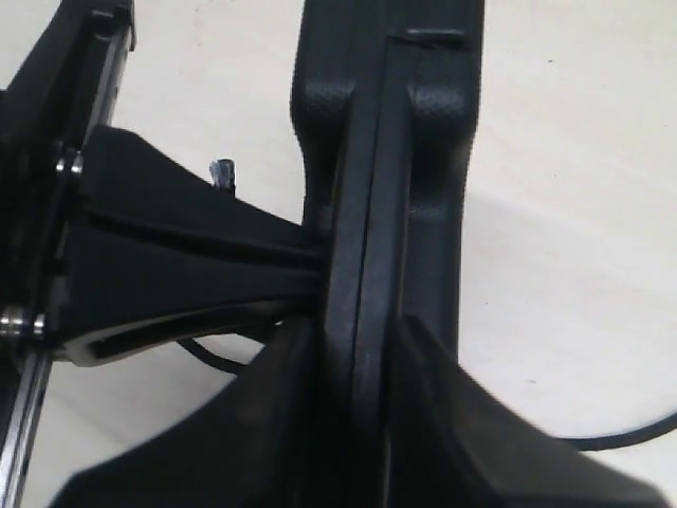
i need the depth for the surface at (548, 421)
Reply in plain English.
It's roughly 0.319 m from the lens.
Is the case seen at (381, 159) more than 0.1 m from where the picture was taken?
Yes.
Can you estimate how far the surface at (582, 167) is from the case seen at (381, 159)? Reply in plain English.
Looks like 0.276 m.
